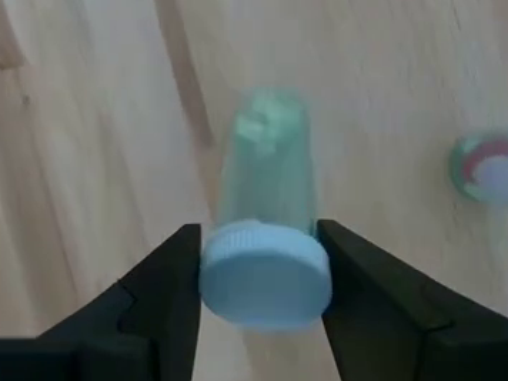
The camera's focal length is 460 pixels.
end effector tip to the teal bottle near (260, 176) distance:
0.7 in.
